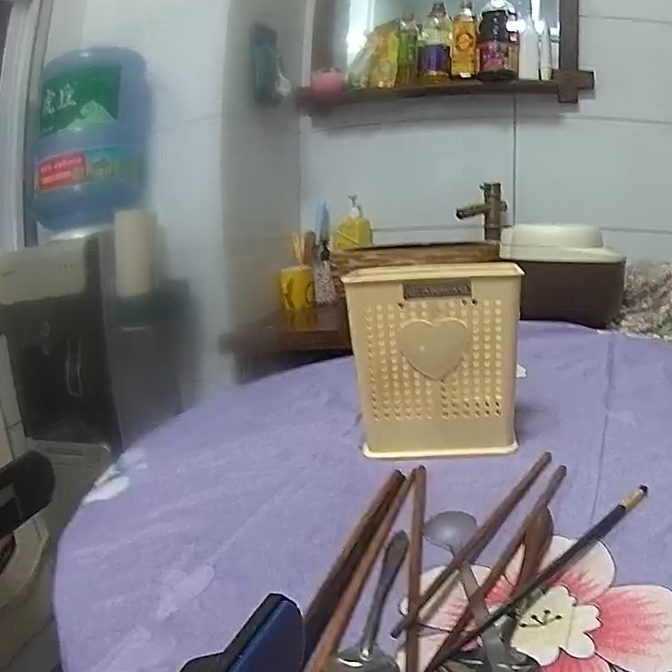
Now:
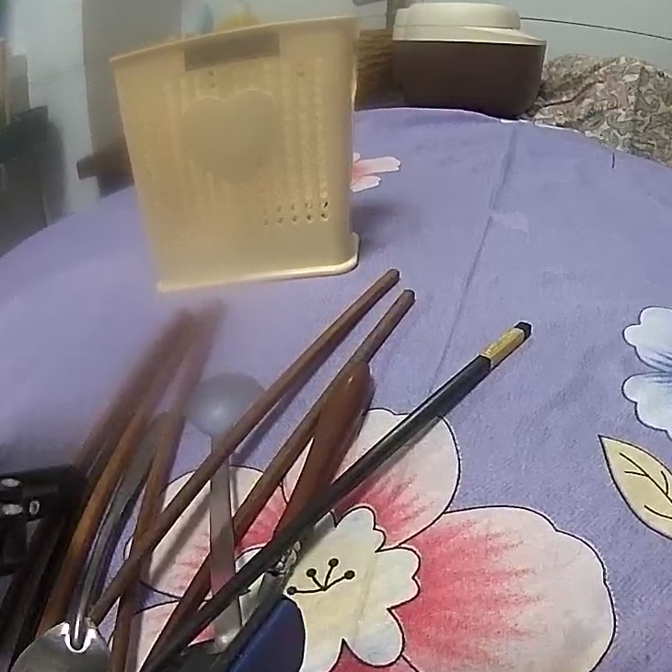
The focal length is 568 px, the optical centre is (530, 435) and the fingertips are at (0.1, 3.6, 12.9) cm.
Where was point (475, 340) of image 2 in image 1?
[613, 495]
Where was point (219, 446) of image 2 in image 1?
[459, 552]
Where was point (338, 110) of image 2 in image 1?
[510, 336]
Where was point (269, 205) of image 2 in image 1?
[458, 401]
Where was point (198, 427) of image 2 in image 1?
[433, 541]
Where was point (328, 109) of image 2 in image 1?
[504, 335]
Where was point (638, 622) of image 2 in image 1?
out of view
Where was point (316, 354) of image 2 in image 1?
[510, 502]
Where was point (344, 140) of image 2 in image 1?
[513, 357]
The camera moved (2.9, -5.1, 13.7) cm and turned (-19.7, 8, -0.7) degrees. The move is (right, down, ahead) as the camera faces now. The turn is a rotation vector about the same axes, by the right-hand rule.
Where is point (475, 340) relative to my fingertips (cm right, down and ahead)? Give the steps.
In image 1: (613, 495)
Lens distortion: small
With the camera's turn undone = (613, 495) rotated by (19.7, -8, 0.7) degrees = (534, 297)
Shift in x = 534 − 475 = 59 px
Pixels from centre = 534 − 530 = 4 px
Depth = (focal length × move right − pixels from centre × move ahead) ÷ shift = (568 × 2.9 − 4 × 13.7) ÷ 59 = (1647.2 − 54.8) ÷ 59 = 1592.4 ÷ 59 = 27.0 cm
Right of the camera = (x − centre x) × depth ÷ focal length = (475 − 530) × 27.0 ÷ 568 = -2.6 cm
Down from the camera = (y − centre y) × depth ÷ focal length = (340 − 435) × 27.0 ÷ 568 = -4.5 cm
From the fingertips = (right, down, depth) − fingertips = (-2.6, -4.5, 27.0) − (0.1, 3.6, 12.9) = (-2.7, -8.1, 14.1) cm
Would the fingertips close on that exact spot? no
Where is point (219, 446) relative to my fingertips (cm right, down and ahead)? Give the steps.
In image 1: (459, 552)
Lens distortion: too large to triangulate
Depth ≈ 19.9 cm
Right of the camera ≈ -12.2 cm
Down from the camera ≈ 0.4 cm
From the fingertips = (right, down, depth) − fingertips = (-12.2, 0.4, 19.9) − (0.1, 3.6, 12.9) = (-12.3, -3.2, 7.0) cm
Would the fingertips close on that exact spot? no
